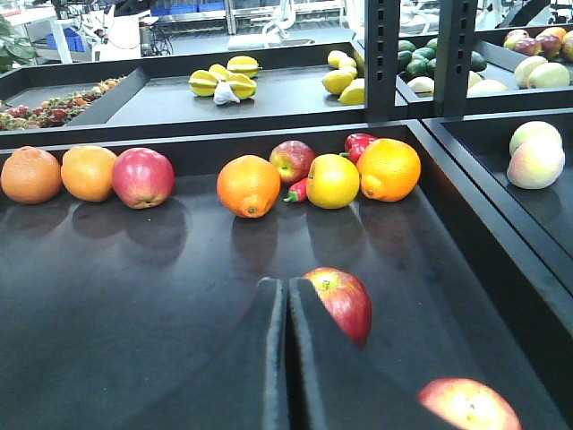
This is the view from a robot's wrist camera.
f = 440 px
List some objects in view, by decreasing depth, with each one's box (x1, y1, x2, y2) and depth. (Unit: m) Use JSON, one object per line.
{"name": "orange fruit", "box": [540, 27, 567, 40], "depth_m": 1.391}
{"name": "red apple", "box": [535, 34, 562, 59], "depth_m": 1.338}
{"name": "red apple", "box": [513, 38, 542, 56], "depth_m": 1.317}
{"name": "green avocado", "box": [398, 50, 412, 73], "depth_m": 1.290}
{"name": "red chili pepper", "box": [345, 133, 378, 152], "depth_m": 0.758}
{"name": "red apple", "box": [269, 140, 316, 185], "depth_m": 0.724}
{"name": "orange fruit", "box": [0, 146, 62, 204], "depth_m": 0.716}
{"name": "red chili pepper", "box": [284, 177, 308, 202], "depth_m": 0.698}
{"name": "orange fruit", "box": [61, 145, 116, 202], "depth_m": 0.694}
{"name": "red apple", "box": [112, 148, 175, 209], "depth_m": 0.664}
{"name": "orange fruit", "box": [356, 138, 421, 202], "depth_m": 0.644}
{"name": "orange fruit", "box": [217, 155, 281, 218], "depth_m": 0.638}
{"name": "red apple", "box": [303, 267, 372, 348], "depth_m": 0.391}
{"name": "red apple", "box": [416, 378, 522, 430], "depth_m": 0.297}

